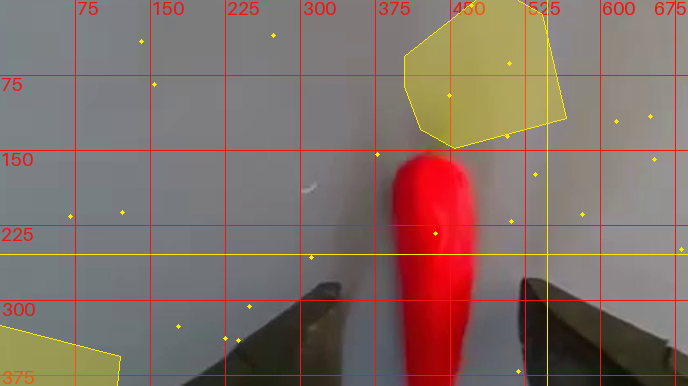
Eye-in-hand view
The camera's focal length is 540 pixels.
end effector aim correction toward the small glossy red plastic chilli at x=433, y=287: 1 mm to the right / 6 mm up
